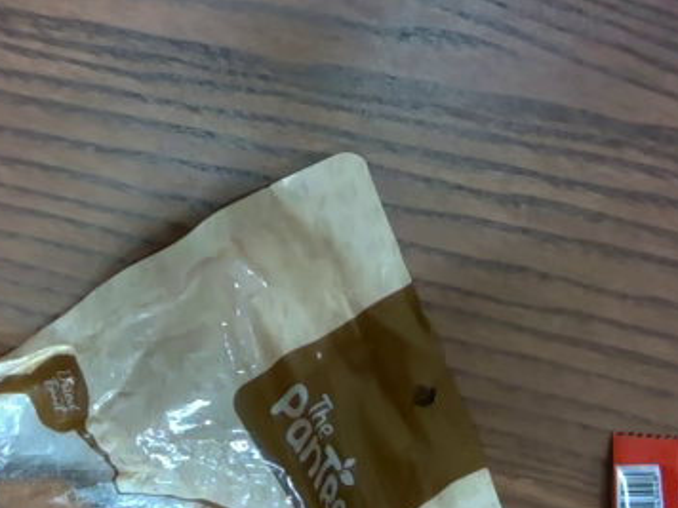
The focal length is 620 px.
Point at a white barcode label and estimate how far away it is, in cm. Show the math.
Location: (640, 478)
Endpoints: (617, 507), (663, 506)
Apparent size = sqrt((663 - 617)^2 + (507 - 506)^2) = 46 px
Physical size: about 1.5 cm
Depth = focal length * physical size / apparent size = 620 * 1.5 / 46 = 20.2 cm
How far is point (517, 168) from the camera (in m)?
0.172
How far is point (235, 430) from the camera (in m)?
0.171
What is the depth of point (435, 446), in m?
0.195
